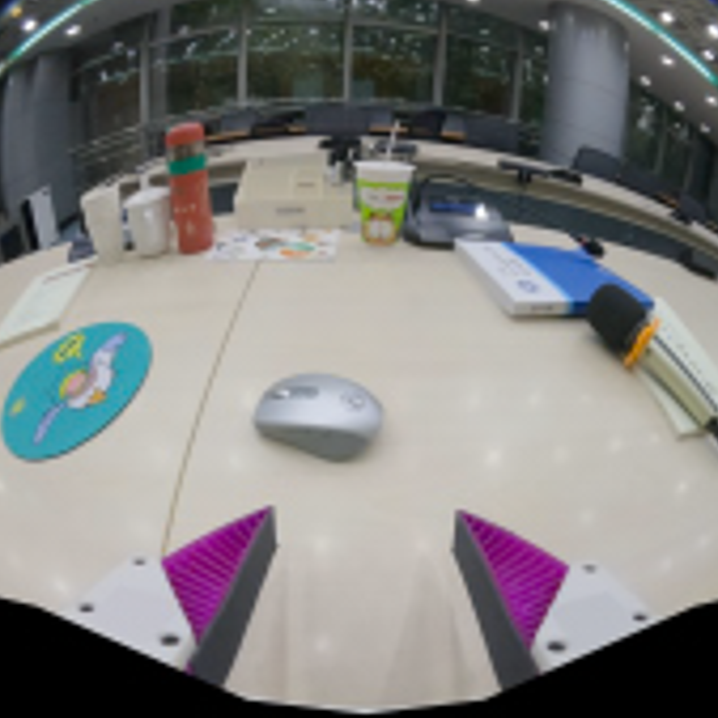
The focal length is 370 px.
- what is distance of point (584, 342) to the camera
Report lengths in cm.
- About 40.5 cm
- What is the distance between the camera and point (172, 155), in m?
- About 0.460 m
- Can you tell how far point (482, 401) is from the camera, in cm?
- About 32.0 cm
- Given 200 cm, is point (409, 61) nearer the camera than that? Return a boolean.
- False
